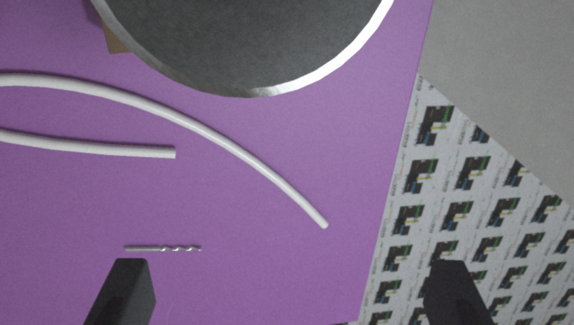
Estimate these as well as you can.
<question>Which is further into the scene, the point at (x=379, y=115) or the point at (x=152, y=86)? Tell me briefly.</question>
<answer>Farther: the point at (x=379, y=115)</answer>
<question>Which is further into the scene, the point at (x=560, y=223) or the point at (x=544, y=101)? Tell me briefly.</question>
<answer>Farther: the point at (x=560, y=223)</answer>
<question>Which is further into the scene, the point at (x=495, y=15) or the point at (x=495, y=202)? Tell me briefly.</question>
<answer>Farther: the point at (x=495, y=202)</answer>
